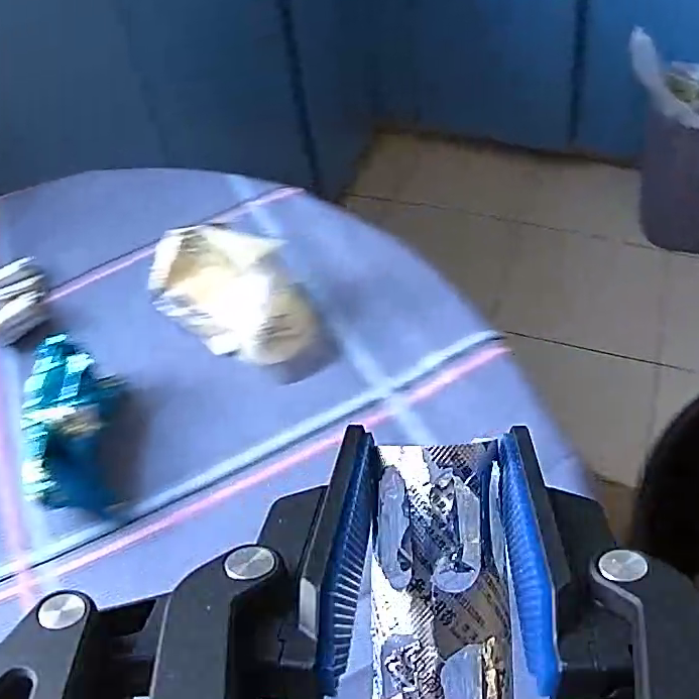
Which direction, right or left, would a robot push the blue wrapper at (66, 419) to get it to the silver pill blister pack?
Right.
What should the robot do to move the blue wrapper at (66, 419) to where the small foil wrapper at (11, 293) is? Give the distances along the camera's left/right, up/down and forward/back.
Left 0.086 meters; up 0.051 meters; forward 0.071 meters.
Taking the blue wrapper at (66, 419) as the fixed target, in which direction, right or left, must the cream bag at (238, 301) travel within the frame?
Left.
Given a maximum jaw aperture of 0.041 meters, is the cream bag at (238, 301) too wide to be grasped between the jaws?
Yes.
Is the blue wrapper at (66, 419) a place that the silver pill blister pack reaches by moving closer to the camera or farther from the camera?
Farther.
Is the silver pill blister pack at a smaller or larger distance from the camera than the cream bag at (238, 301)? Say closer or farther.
Closer.
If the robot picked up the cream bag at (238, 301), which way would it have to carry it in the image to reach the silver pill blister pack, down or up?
Down.
